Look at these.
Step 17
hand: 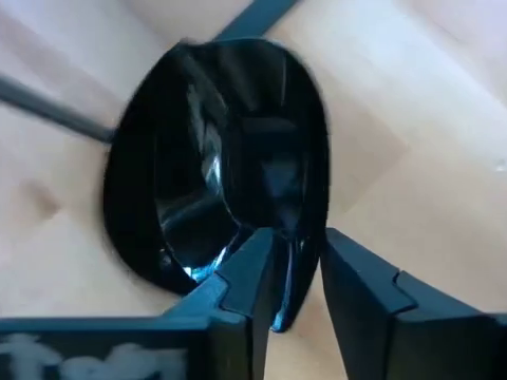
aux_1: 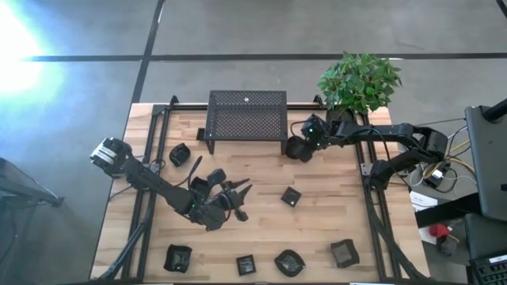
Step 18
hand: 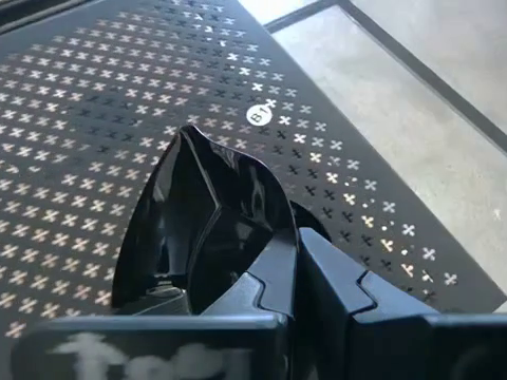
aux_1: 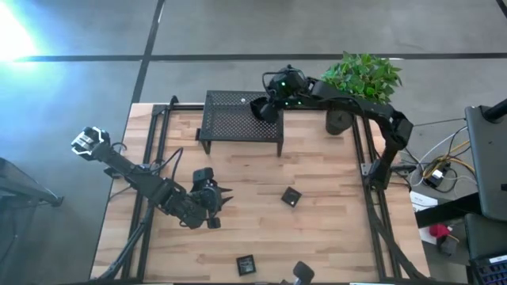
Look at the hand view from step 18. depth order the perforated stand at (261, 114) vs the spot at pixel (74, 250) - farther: perforated stand at (261, 114)
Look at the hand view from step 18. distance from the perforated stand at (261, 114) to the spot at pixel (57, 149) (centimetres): 12.3
